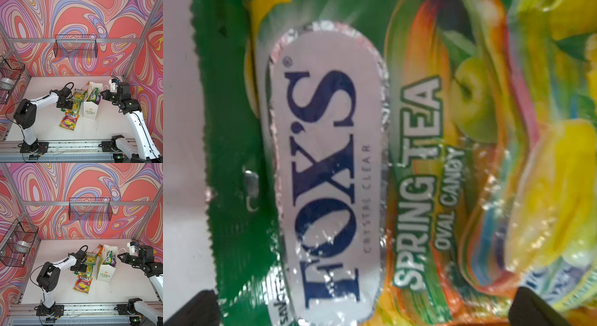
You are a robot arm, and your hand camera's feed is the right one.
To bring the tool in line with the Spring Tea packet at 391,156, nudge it right.
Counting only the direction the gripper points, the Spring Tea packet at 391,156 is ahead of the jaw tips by 12mm.
